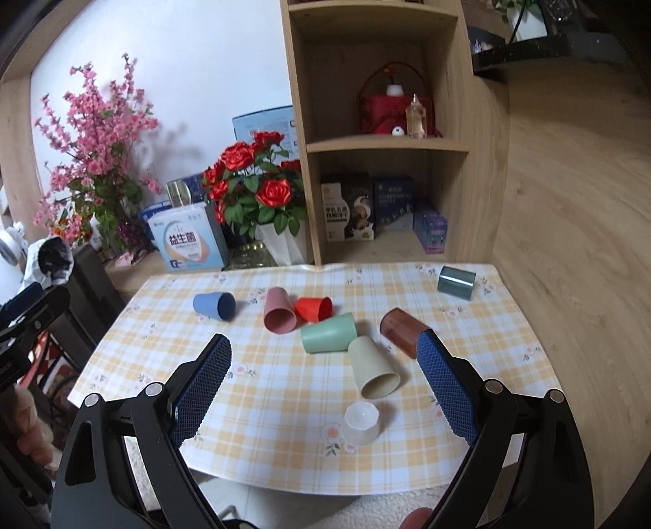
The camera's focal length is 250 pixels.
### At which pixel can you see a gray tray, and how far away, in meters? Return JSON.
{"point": null, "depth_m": null}

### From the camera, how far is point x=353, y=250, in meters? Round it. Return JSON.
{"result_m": 0.87}

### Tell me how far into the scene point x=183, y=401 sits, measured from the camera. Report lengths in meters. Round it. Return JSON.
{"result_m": 0.07}

